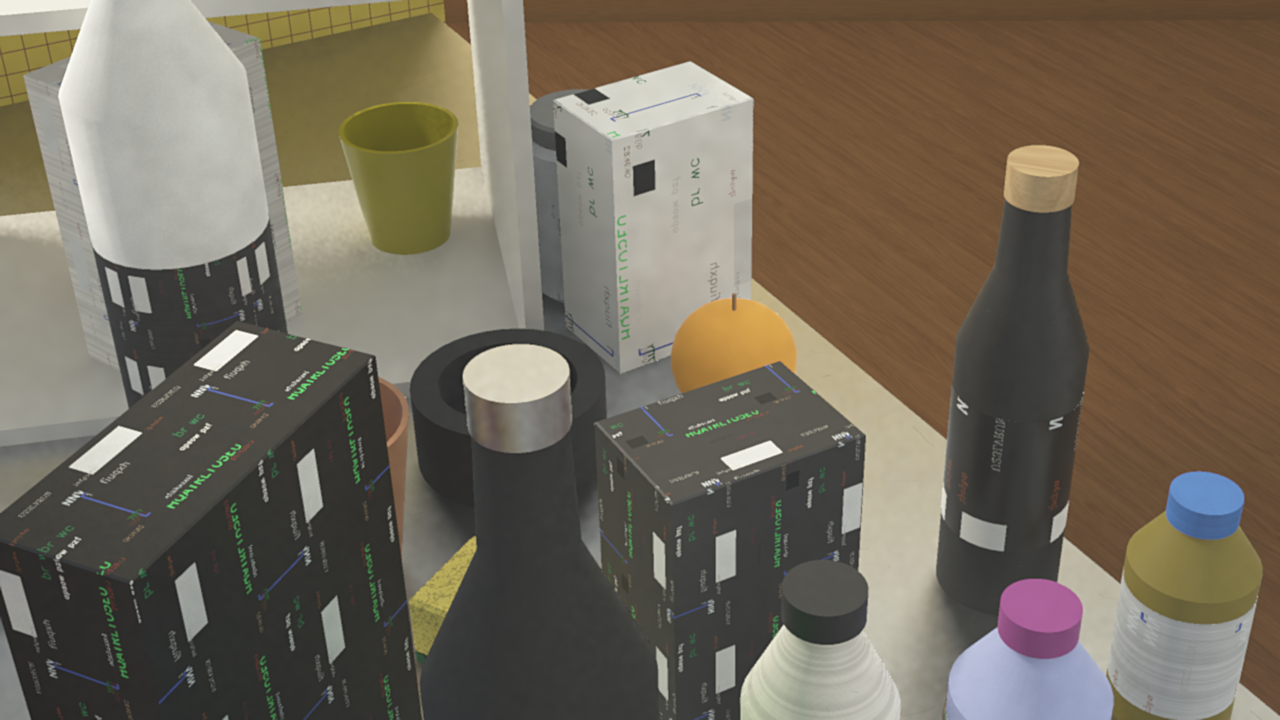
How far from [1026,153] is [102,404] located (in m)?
0.550

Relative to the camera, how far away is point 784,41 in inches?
117.91

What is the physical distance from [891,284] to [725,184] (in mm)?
1324

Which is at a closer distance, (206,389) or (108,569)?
(108,569)

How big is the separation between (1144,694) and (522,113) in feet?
1.422

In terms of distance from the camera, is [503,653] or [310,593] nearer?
[503,653]

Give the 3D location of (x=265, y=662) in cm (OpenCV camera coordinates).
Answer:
(-13.6, 11.0, 63.0)

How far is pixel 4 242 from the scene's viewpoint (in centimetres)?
116.8

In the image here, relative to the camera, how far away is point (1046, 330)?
0.768 m

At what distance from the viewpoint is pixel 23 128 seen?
1.343 meters

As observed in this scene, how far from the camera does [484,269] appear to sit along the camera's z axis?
3.679 feet

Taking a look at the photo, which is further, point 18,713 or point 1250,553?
point 18,713

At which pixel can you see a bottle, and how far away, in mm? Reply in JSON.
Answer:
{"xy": [1015, 396], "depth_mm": 779}

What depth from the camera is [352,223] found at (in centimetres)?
117.8

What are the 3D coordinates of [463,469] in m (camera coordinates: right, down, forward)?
(-0.093, 0.058, 0.918)

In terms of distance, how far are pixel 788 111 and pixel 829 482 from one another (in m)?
2.101

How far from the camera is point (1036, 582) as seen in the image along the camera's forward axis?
656 mm

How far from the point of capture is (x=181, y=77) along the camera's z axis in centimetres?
80.3
